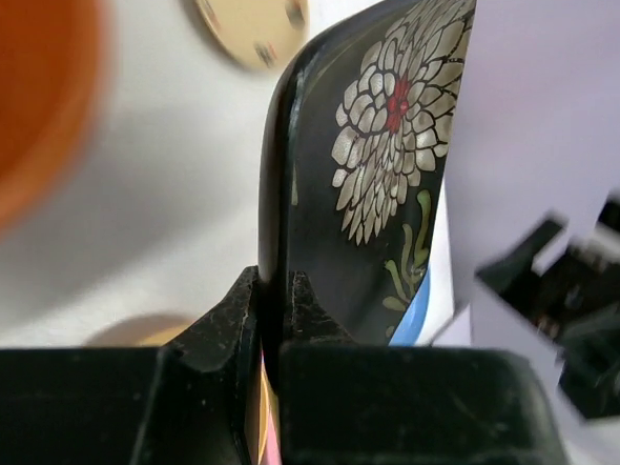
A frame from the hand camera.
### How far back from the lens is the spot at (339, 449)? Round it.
~0.03 m

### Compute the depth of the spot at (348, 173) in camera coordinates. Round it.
~0.17 m

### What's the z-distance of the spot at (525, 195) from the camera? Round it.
~0.76 m

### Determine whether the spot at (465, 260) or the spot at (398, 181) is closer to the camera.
The spot at (398, 181)

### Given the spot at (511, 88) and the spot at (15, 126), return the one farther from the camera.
The spot at (511, 88)

